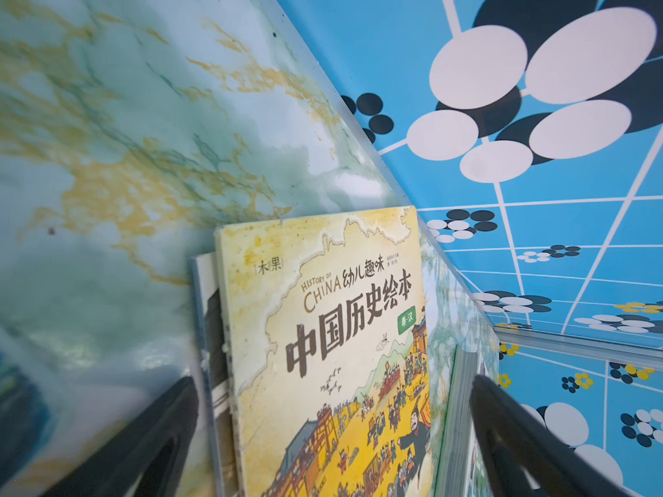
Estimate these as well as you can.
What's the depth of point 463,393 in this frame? That's 0.358 meters.
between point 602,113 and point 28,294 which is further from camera That's point 602,113.
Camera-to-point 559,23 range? I'd say 0.141 meters.
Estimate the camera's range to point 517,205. Point 517,205 sits about 0.291 meters away.
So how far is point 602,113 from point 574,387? Around 0.748 meters, point to point.
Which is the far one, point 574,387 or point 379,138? The farther one is point 574,387.
